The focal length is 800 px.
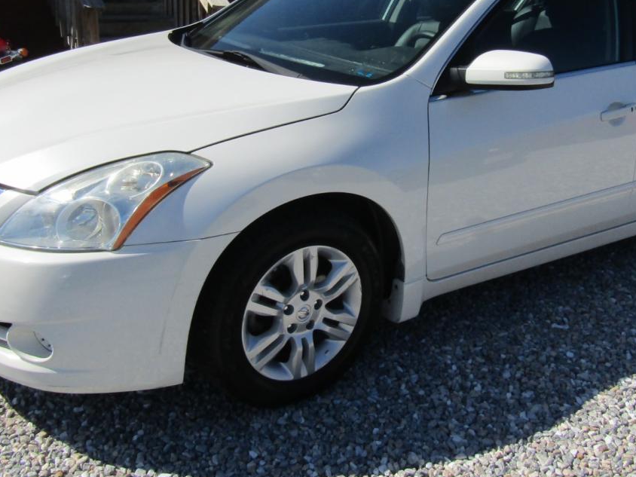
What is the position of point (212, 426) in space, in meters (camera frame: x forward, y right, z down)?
(2.87, -0.37, 0.65)

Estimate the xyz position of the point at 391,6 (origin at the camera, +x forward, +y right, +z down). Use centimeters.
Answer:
(345, 32, -102)

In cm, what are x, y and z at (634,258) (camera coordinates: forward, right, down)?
(431, 170, 11)

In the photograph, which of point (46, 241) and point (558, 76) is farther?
point (558, 76)

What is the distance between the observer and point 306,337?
2.89 metres

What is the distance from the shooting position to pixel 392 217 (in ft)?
9.64

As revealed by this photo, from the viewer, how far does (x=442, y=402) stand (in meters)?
3.05

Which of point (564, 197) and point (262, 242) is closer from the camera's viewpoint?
point (262, 242)

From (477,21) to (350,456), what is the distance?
5.61 ft

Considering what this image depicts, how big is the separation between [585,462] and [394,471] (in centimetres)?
65

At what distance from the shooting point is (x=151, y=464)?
2691mm

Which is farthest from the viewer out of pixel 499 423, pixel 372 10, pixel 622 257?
pixel 622 257

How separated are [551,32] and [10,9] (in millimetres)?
7264

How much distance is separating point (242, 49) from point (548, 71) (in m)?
1.33

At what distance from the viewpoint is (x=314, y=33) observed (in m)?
3.50

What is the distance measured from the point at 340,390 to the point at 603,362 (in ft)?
3.68

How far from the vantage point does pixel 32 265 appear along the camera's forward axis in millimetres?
2414

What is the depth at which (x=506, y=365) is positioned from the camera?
129 inches

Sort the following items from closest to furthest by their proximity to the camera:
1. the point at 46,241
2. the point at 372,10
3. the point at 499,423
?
the point at 46,241 < the point at 499,423 < the point at 372,10

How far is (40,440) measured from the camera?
279 cm

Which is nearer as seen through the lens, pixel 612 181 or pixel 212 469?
pixel 212 469

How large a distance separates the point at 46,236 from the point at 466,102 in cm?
160

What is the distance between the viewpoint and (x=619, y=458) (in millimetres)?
2782
